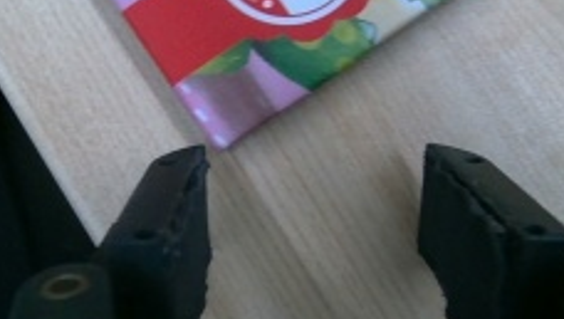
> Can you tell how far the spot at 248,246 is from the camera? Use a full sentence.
The distance from the camera to the spot at 248,246 is 11.1cm.
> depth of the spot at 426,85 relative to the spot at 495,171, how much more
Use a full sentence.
Taking the spot at 495,171 as the reference, the spot at 426,85 is farther away by 3.2cm.
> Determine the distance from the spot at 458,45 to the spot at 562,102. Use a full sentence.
In the real scene, the spot at 458,45 and the spot at 562,102 are separated by 2.5cm, point to point.
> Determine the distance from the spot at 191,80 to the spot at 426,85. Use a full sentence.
From the spot at 191,80 to the spot at 426,85 it is 4.9cm.
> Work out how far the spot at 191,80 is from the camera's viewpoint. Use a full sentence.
The camera depth at the spot at 191,80 is 10.5cm.
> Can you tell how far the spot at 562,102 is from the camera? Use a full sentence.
Along the camera's viewing axis, the spot at 562,102 is 11.3cm out.
